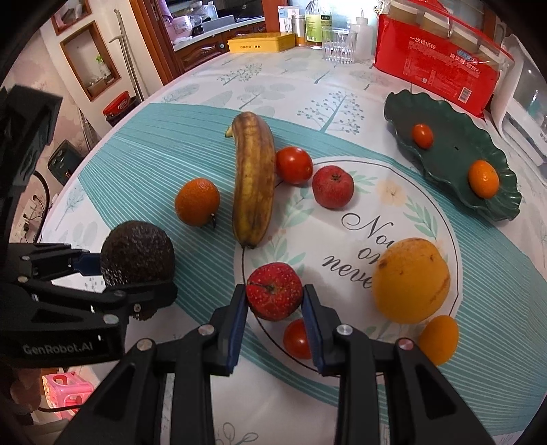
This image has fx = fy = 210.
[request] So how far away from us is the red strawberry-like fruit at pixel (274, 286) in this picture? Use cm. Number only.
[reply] 10.2
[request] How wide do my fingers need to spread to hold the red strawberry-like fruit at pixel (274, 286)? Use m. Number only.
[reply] 0.030
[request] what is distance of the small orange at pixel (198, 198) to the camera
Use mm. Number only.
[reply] 150
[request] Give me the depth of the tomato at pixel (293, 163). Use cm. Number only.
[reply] 16.4
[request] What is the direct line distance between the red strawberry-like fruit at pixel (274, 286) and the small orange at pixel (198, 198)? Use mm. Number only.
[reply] 92
